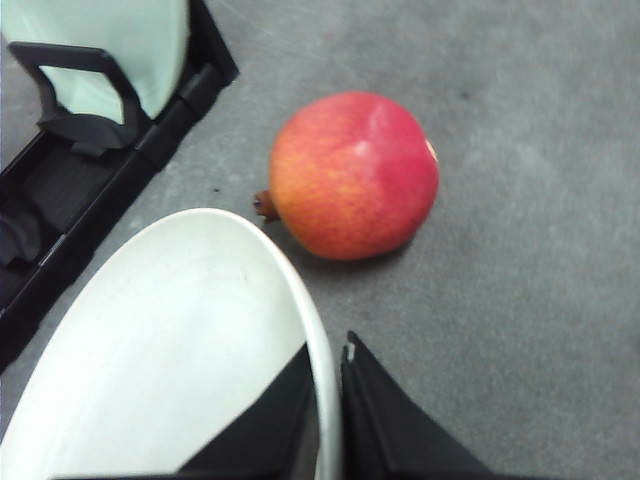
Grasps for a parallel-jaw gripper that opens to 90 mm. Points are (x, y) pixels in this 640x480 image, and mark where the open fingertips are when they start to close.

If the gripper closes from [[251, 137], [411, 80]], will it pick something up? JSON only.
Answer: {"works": false, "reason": "misses"}

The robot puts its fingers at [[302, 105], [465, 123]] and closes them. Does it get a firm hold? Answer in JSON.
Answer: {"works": false, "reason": "slips"}

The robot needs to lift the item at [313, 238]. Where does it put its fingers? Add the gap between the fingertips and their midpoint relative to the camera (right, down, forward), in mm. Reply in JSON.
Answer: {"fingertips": [[265, 214], [448, 149]], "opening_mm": 90, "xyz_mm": [10, -26, 211]}

